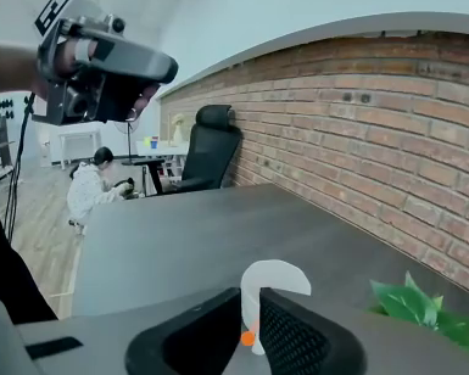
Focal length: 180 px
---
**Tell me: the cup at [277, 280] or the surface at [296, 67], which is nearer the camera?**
the cup at [277, 280]

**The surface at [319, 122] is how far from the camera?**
~679 mm

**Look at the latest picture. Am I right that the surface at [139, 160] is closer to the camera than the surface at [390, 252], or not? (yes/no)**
no

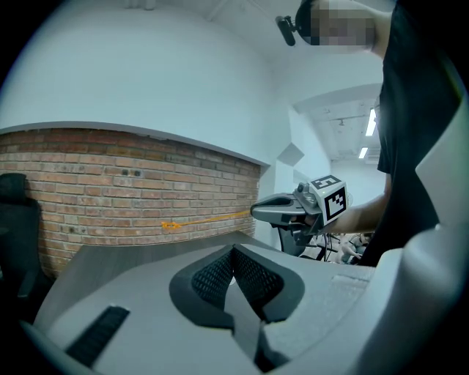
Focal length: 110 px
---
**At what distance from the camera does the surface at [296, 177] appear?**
~1710 mm

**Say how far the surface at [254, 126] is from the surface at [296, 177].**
~1235 mm

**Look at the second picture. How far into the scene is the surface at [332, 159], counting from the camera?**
~3932 mm

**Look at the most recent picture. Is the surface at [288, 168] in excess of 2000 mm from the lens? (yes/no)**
no

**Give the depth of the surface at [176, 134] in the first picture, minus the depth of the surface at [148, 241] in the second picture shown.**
1432 mm

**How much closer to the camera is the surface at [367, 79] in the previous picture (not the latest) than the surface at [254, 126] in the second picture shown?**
427 mm

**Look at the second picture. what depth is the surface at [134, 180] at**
~506 mm

